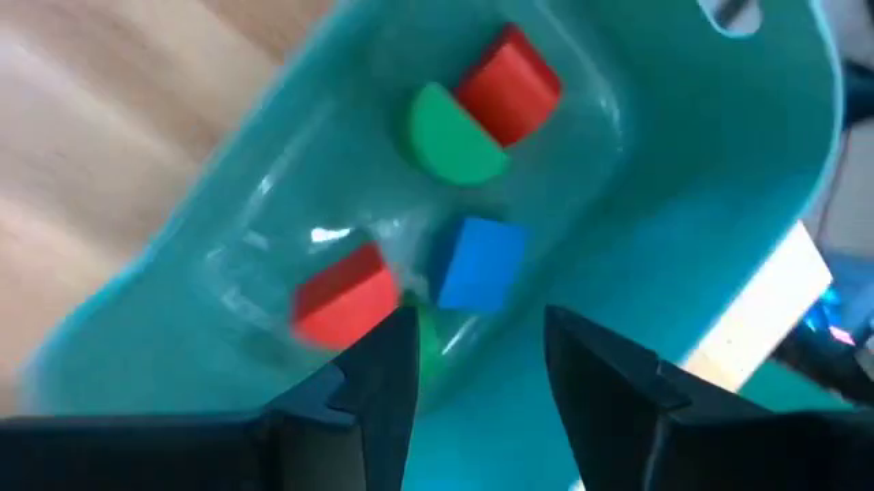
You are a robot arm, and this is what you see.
As viewed from the wrist camera, by how much is the red block at (508, 93) above or below the gripper's line, in m? Digits only. Count up as positive. 0.051
How much should the claw move across and up or down to aim at the green block at (459, 154), in m? Digits only. Count right and up as positive. -0.006, 0.031
Would you need to slide right to line up with the red block at (508, 93)? Return a boolean. True
How far is the fingertip position from the blue block at (484, 265), in m? Digits only. 0.072
Project the fingertip-to-green block at (459, 154) vector onto the approach axis: how long is it, in m? Digits only. 0.062
Along the direction of approach, how far does the red block at (508, 93) lie ahead of the tips, in m? Digits only. 0.079
